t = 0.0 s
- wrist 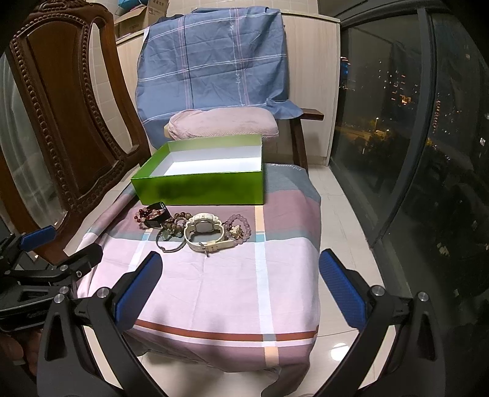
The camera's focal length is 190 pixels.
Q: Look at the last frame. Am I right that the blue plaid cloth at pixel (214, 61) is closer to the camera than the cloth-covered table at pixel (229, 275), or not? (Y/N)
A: N
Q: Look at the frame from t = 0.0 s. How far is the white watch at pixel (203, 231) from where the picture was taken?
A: about 30.5 cm
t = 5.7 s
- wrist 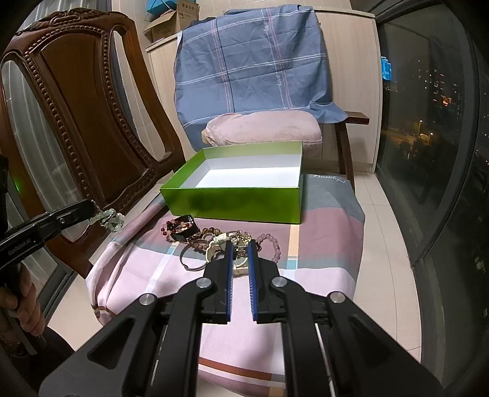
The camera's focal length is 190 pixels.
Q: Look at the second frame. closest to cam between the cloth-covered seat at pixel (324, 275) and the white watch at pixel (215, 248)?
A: the cloth-covered seat
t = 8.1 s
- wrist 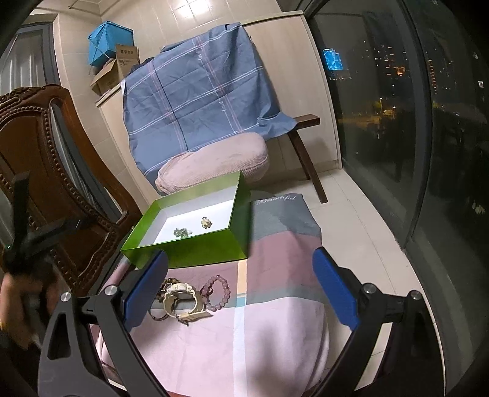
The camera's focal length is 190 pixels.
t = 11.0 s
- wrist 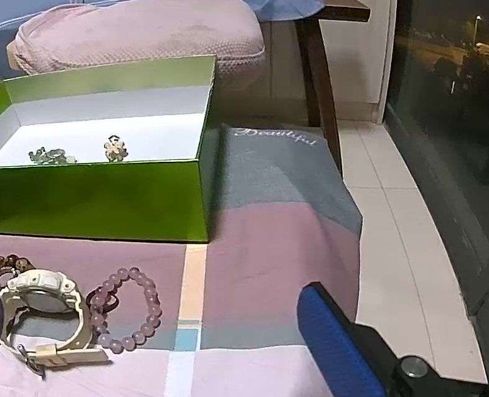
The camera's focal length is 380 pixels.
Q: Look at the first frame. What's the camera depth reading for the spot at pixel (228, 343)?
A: about 16.8 cm
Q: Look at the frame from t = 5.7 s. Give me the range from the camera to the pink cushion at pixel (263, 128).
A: about 54.0 cm
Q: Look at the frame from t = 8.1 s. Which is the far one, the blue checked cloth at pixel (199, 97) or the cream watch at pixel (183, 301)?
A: the blue checked cloth
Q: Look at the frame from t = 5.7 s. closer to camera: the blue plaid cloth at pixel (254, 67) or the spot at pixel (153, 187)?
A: the spot at pixel (153, 187)
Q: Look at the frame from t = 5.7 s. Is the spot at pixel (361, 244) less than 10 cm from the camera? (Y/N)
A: N
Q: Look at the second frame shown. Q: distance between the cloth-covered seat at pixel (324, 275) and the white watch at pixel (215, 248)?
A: about 16.1 cm
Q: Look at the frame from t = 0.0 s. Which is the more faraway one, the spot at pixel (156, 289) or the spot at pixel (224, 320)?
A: the spot at pixel (156, 289)
